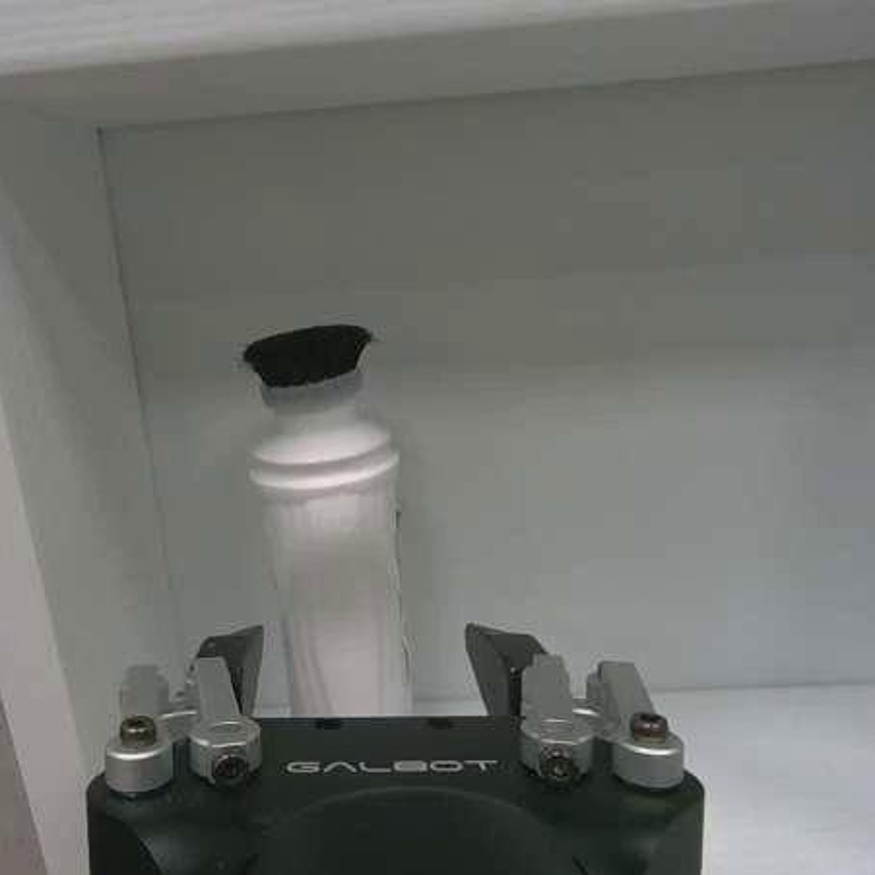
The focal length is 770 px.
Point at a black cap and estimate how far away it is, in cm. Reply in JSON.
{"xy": [313, 354], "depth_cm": 18.6}
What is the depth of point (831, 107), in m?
0.215
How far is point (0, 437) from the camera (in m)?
0.159
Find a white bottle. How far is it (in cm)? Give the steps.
Location: (326, 464)
Edge pixels: (270, 547), (394, 541)
Apparent span = √((394 - 270)² + (547 - 541)²) = 124 px
Real span ≈ 3.2 cm
Distance from the camera = focal length × real span / apparent span = 770 × 3.2 / 124 = 19.9 cm
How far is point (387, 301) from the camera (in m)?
0.238
